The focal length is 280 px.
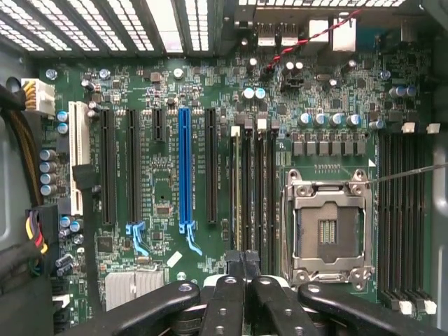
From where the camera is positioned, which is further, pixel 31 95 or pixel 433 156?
pixel 433 156

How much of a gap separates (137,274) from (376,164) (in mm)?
219

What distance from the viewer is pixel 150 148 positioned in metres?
0.23

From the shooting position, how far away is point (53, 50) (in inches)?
8.16

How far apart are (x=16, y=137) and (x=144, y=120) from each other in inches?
3.70

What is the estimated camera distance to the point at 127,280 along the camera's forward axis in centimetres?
22.0

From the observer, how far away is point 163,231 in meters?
0.23

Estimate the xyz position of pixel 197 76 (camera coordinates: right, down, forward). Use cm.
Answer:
(-2.1, -7.8, 22.6)

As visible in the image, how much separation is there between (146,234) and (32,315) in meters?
0.09

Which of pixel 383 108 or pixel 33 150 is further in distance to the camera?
pixel 383 108

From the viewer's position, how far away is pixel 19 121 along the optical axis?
0.20 metres

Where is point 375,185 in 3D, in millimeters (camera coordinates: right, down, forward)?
(130, 12, 234)

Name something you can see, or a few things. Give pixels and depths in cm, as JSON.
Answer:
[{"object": "ram", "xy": [237, 195], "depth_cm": 22.7}, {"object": "open processor socket", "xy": [327, 227], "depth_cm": 23.0}]

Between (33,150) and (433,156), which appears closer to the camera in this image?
(33,150)

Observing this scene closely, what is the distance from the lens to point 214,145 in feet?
0.73

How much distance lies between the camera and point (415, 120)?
23.0 centimetres

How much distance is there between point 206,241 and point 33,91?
17.1cm

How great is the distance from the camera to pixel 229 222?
9.01 inches
